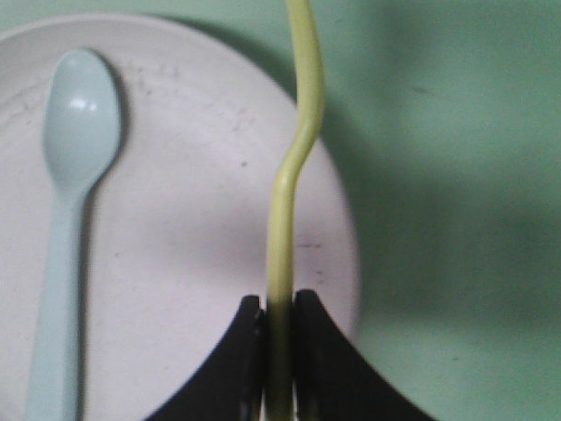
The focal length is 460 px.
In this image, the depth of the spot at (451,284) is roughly 7.2 inches.
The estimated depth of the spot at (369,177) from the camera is 7.2 inches.
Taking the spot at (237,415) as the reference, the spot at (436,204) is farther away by 4.6 inches.
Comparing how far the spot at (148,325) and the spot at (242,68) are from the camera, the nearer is the spot at (242,68).
